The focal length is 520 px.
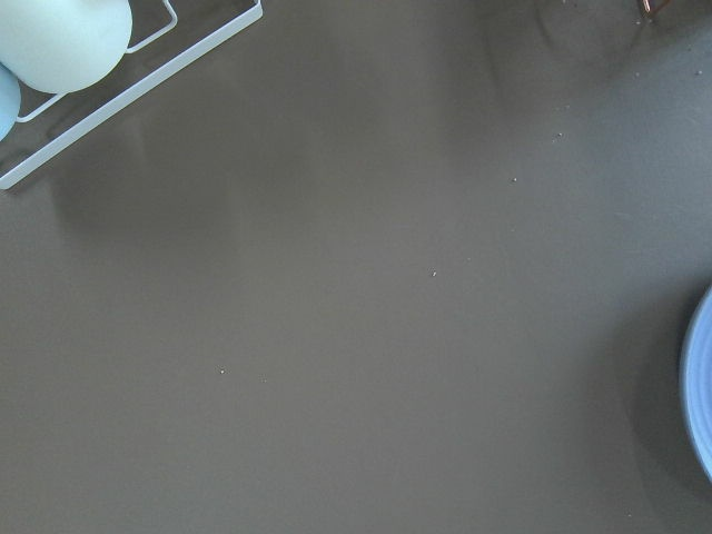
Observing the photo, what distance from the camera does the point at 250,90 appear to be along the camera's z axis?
1.238 feet

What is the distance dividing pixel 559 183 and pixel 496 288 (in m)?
0.092

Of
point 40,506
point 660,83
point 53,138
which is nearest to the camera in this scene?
point 40,506

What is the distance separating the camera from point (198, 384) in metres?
0.356

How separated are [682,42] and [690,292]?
0.630 ft

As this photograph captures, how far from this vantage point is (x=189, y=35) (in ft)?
1.239

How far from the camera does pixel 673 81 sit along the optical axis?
392 millimetres

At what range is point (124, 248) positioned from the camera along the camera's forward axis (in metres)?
0.363

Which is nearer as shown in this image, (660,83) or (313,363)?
(313,363)

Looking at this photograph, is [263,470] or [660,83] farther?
[660,83]

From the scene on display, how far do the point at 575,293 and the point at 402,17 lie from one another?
241mm

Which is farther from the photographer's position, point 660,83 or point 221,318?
point 660,83

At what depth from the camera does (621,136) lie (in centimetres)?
38.6

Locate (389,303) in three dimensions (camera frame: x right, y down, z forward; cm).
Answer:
(2.4, 2.4, 36.7)

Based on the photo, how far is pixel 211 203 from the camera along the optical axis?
368 mm

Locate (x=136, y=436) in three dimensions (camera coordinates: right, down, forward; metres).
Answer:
(-0.150, 0.113, 0.351)

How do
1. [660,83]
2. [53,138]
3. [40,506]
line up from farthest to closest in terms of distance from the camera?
[660,83]
[53,138]
[40,506]

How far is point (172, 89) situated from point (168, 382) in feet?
0.685

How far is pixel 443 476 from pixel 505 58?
0.308 metres

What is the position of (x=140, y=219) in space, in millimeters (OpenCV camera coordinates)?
(-152, -36, 365)

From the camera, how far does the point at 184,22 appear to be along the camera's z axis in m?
0.378

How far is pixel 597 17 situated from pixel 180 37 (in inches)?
12.38

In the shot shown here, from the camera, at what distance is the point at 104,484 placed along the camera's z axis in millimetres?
347
